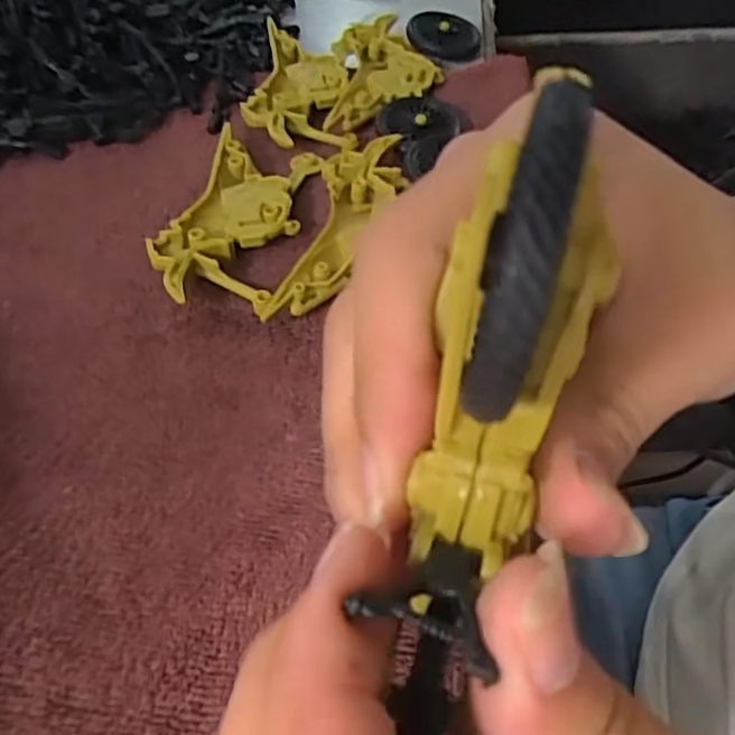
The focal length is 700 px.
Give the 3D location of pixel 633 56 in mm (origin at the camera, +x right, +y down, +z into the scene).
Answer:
(251, -293, 656)

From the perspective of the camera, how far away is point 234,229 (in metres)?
0.27

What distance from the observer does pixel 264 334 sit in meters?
0.25

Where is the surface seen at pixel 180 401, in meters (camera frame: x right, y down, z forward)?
(-0.062, 0.011, 0.231)

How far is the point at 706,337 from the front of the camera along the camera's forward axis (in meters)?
0.12

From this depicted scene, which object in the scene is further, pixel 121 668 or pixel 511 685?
pixel 121 668

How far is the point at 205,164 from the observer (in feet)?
1.03

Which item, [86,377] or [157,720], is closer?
[157,720]

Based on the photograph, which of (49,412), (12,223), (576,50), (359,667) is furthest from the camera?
(576,50)

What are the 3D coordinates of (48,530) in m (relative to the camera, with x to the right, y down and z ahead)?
(-0.092, 0.047, 0.202)

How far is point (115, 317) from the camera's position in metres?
0.25

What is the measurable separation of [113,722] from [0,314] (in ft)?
0.51

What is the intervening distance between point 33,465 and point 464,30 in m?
0.30

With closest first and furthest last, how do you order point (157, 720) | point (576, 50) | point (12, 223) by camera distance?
point (157, 720)
point (12, 223)
point (576, 50)

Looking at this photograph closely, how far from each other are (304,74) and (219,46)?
51mm

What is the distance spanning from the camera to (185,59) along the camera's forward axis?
344 millimetres

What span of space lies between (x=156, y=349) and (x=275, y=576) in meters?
0.10

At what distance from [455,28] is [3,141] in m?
0.23

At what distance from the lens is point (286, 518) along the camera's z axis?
0.20 m

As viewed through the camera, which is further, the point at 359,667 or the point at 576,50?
the point at 576,50

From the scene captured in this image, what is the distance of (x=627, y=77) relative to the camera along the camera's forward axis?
26.20 inches

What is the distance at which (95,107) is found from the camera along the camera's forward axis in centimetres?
32.5
